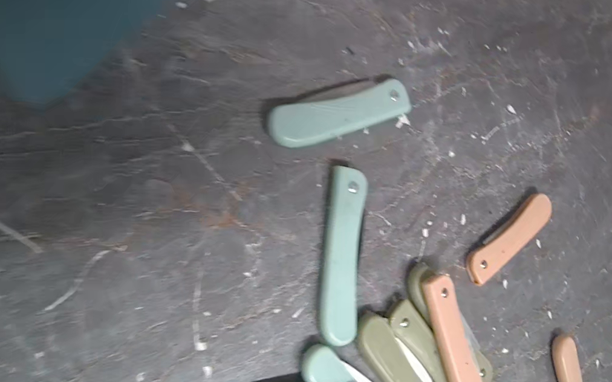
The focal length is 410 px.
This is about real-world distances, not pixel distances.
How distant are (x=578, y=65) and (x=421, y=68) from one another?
0.618ft

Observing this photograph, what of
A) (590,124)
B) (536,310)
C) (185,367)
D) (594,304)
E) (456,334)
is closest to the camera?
(185,367)

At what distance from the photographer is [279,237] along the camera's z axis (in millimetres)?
228

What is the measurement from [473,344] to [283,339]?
139 millimetres

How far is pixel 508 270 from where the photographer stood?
0.294 meters

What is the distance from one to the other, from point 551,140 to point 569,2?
129 millimetres

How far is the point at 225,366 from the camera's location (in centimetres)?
20.7

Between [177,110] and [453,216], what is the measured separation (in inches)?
7.40

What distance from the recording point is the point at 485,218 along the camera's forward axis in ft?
0.955

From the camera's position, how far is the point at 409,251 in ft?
0.856

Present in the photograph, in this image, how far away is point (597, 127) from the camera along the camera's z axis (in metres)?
0.361

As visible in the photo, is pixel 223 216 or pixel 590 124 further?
pixel 590 124

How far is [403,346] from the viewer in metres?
0.241

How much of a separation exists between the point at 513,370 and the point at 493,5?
0.878 feet

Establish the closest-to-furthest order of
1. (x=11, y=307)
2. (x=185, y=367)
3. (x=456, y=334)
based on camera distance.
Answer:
(x=11, y=307)
(x=185, y=367)
(x=456, y=334)

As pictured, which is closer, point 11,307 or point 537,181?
point 11,307

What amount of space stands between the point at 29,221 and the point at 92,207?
0.024 meters

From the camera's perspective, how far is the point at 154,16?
0.719ft

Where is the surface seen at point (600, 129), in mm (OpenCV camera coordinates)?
(280, -55, 362)

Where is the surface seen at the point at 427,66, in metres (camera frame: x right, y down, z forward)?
(0.086, -0.080, 0.285)

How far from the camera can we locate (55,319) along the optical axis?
7.28 inches

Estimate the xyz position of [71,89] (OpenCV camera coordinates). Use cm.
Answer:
(-10.3, -4.1, 20.0)

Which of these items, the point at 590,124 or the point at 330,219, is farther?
the point at 590,124
